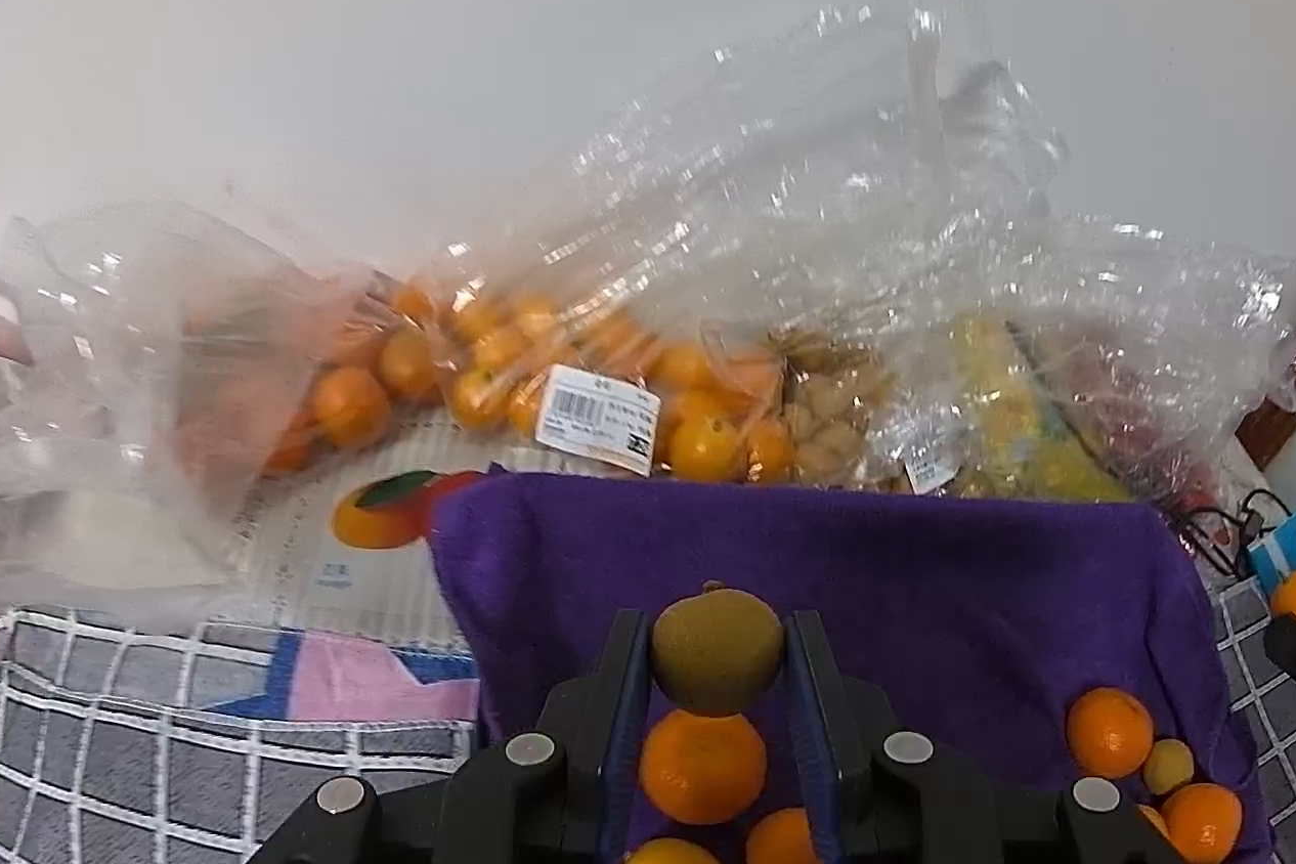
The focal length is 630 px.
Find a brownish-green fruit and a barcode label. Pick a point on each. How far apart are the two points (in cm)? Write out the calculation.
Brownish-green fruit: at (716, 650), depth ≈ 10.9 cm
Barcode label: at (598, 413), depth ≈ 27.3 cm
Offset in the image plane ≈ 7.7 cm
Depth offset = 27.3 − 10.9 = 16.4 cm
Distance = √(offset in the image plane² + depth offset²) = √(7.7² + 16.4²) = 18.1 cm
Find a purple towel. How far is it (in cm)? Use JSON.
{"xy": [930, 577], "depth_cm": 27.1}
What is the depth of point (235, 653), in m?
0.19
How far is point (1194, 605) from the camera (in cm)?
25.5
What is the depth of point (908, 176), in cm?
27.0
